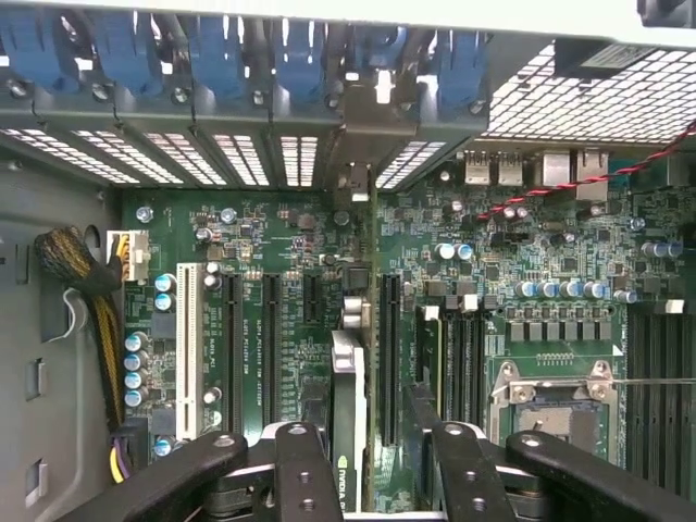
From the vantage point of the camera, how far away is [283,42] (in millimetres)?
103

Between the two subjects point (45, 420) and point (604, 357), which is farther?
point (604, 357)

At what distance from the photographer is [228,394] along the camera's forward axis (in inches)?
8.77

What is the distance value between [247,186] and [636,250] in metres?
0.224

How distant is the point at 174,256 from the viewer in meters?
0.221

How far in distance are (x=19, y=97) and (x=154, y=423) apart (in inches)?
6.44

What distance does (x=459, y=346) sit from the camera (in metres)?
0.233

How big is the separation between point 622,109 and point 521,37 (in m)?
0.084

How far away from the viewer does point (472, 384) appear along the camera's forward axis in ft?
0.764

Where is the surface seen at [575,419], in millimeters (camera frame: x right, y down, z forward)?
(130, 87, 241)

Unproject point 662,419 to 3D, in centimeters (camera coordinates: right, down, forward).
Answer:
(18.5, 8.9, 24.7)

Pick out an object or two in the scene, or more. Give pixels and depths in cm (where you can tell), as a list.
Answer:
- gpu [348, 413]
- processor socket [556, 402]: 24.0 cm

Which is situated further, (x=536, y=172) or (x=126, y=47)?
(x=536, y=172)

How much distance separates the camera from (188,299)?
0.211 metres

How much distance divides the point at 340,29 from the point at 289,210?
12.6cm

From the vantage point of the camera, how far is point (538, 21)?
8.2cm

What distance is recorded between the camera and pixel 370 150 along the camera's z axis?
0.458ft
